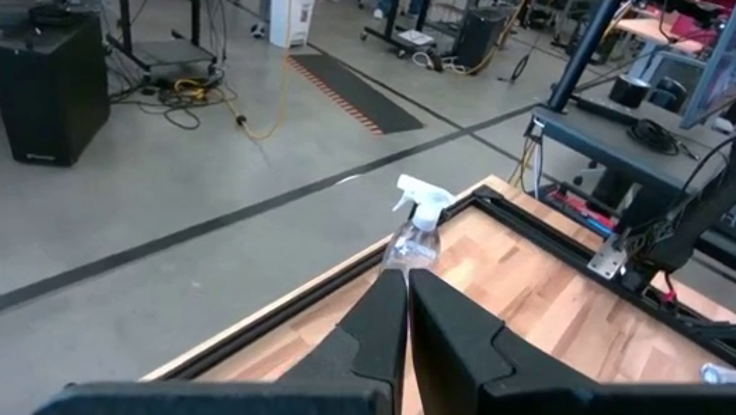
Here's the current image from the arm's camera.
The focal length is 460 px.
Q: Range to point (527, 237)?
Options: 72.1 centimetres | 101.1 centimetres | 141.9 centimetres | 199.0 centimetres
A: 101.1 centimetres
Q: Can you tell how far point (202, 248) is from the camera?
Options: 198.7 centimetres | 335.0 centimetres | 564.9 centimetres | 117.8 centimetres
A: 198.7 centimetres
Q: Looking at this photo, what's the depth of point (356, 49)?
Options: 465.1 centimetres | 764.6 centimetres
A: 465.1 centimetres
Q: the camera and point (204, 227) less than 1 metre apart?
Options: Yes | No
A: No
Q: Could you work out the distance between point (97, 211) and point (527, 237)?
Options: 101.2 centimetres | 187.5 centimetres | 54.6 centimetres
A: 187.5 centimetres
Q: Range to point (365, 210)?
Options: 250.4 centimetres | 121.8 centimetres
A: 250.4 centimetres
